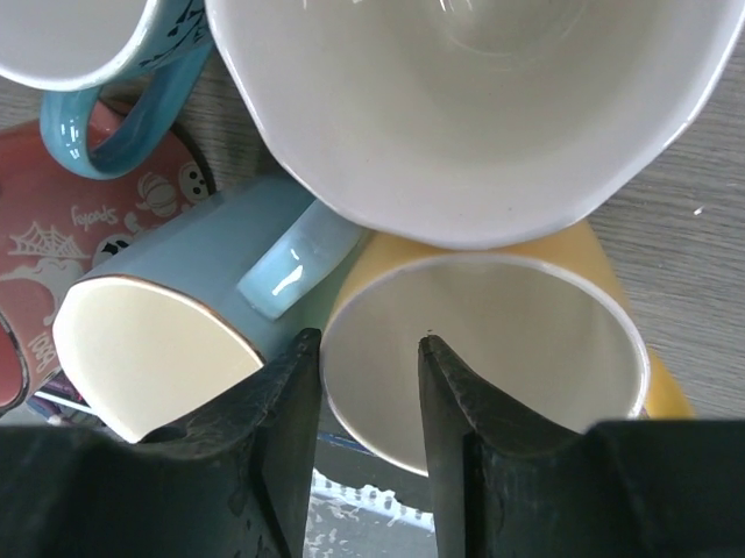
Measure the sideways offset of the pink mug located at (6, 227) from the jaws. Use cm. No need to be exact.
Best guess: 11 centimeters left.

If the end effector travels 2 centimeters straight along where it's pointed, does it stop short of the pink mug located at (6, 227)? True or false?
True

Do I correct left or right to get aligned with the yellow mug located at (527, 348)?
Going by the photo, right.

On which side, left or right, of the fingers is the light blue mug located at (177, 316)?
For the light blue mug located at (177, 316), it's left.

